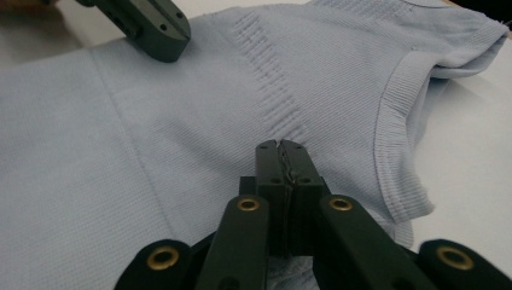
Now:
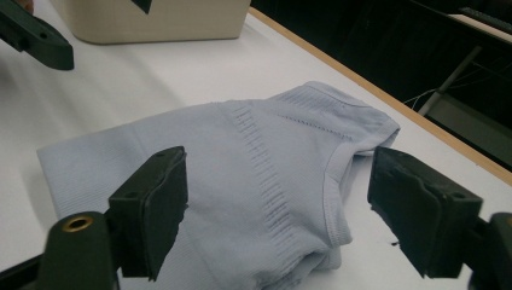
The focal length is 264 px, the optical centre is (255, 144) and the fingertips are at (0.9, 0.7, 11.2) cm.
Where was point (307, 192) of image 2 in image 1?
[347, 137]
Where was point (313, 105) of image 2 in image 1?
[363, 11]
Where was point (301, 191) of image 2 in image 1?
[337, 136]
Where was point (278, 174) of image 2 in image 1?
[300, 109]
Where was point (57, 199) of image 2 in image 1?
out of view
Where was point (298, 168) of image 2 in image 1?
[336, 95]
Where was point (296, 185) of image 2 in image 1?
[329, 127]
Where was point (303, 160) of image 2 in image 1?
[345, 81]
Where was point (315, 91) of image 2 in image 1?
out of view
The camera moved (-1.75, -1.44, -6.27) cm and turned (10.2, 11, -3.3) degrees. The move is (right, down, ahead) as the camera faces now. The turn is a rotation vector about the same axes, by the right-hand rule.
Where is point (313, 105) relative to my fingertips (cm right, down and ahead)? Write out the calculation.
In image 1: (363, 11)
Lens distortion: small
With the camera's turn undone = (363, 11) rotated by (-10.2, -11, 3.3) degrees = (308, 75)
Disparity in y = 75 - 105 = -30 px
Pixels from centre = 75 - 144 = -69 px
Depth = (focal length * move down - pixels from centre * move ahead) / disparity = (264 * (-1.44) - (-69) * (-6.27)) / (-30) = (-380.16 - 432.63) / (-30) = -812.79 / (-30) = 27.1 cm
Right of the camera = (x - centre x) * depth / focal length = (313 - 255) * 27.1 / 264 = 6.0 cm
Down from the camera = (y - centre y) * depth / focal length = (105 - 144) * 27.1 / 264 = -4.0 cm
Offset = (right, down, depth) - fingertips = (6.0, -4.0, 27.1) - (0.9, 0.7, 11.2) = (5.1, -4.7, 15.9) cm
Between the fingers? no
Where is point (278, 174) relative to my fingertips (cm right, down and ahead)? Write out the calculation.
In image 1: (300, 109)
Lens distortion: small
With the camera's turn undone = (300, 109) rotated by (-10.2, -11, 3.3) degrees = (249, 158)
Disparity in x = 249 - 278 = -29 px
Pixels from centre = 249 - 255 = -6 px
Depth = (focal length * move right - pixels from centre * move ahead) / disparity = (264 * (-1.75) - (-6) * (-6.27)) / (-29) = (-462 - 37.62) / (-29) = -499.62 / (-29) = 17.2 cm
Right of the camera = (x - centre x) * depth / focal length = (278 - 255) * 17.2 / 264 = 1.5 cm
Down from the camera = (y - centre y) * depth / focal length = (174 - 144) * 17.2 / 264 = 2.0 cm
Offset = (right, down, depth) - fingertips = (1.5, 2.0, 17.2) - (0.9, 0.7, 11.2) = (0.6, 1.3, 6.0) cm
Between the fingers? no
